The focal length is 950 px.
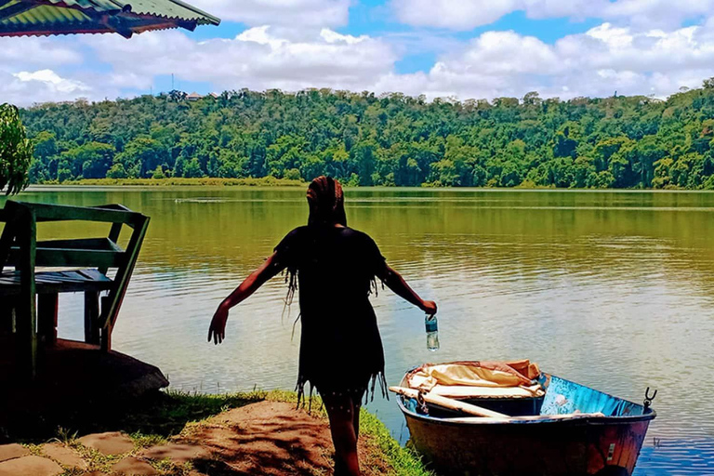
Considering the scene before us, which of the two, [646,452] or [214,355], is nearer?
[646,452]

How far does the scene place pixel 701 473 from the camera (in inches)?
314

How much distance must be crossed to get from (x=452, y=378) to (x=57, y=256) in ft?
11.9

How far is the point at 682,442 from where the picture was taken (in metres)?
8.81

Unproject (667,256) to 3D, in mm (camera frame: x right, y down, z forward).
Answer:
(8485, 496, 26047)

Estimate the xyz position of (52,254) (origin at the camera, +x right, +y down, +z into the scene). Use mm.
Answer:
(-2004, 107, 6266)

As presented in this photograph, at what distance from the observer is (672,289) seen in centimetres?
1908

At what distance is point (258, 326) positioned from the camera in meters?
14.0

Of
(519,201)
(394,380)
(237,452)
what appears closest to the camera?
(237,452)

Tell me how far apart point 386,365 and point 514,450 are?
15.5 ft

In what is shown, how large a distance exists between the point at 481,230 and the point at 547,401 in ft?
94.0

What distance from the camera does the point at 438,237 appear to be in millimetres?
32188

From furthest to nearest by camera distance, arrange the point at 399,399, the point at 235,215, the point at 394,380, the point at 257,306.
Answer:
the point at 235,215
the point at 257,306
the point at 394,380
the point at 399,399

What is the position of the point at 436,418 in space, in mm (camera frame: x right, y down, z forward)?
(602, 1369, 7203)

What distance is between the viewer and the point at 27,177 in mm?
6340

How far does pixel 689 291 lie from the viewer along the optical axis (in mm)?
18766

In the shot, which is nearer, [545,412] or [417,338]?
[545,412]

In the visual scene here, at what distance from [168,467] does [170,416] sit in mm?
1277

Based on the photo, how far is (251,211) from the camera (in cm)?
5103

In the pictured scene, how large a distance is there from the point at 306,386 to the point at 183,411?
3497 millimetres

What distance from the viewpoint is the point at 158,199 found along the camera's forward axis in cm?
7212

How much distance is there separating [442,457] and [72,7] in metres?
4.21

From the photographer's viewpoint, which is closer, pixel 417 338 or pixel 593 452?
pixel 593 452
